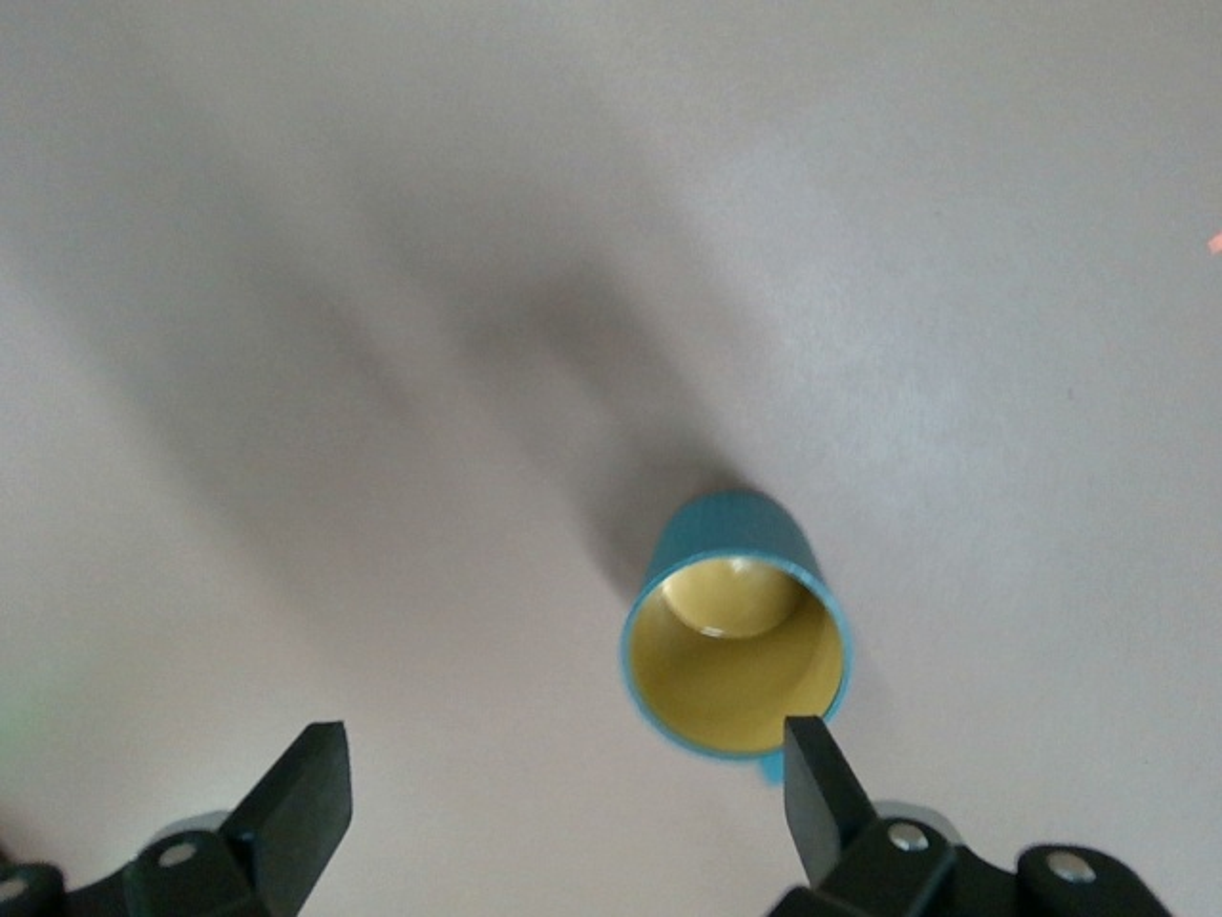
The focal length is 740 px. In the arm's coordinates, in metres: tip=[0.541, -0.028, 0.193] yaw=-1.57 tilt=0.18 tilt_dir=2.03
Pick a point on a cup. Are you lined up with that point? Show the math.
Cup: at (736, 644)
Going straight down, the gripper lands at: (654, 512)
Offset right in the image ≈ 0.039 m
Offset up in the image ≈ -0.057 m
Image right, in the arm's axes = (cos(yaw), sin(yaw)) = (cos(-1.57), sin(-1.57)) = (0.001, -1.000)
Image up, in the arm's axes = (-sin(yaw), cos(yaw)) = (1.000, 0.001)
Move = offset right × image right + offset up × image up = 0.039 × (0.001, -1.000) + (-0.057) × (1.000, 0.001) = (-0.057, -0.039) m
New position = tip + move = (0.541, -0.028) + (-0.057, -0.039) = (0.484, -0.067) m
Length of the move = √((-0.057)² + (-0.039)²) = 0.069 m
Lined up (within 0.02 m)? 0.069 ≥ 0.02, so no
